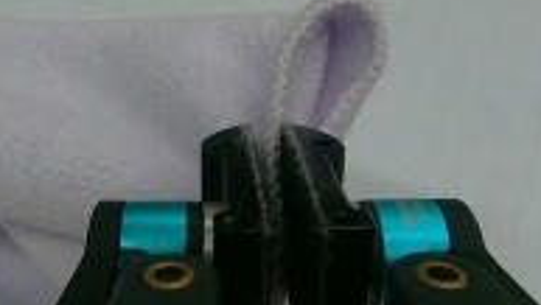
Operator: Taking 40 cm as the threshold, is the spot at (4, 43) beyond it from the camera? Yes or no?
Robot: no
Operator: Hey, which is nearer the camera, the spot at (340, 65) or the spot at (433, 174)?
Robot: spot at (340, 65)
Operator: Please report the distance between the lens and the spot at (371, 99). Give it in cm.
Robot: 23.2
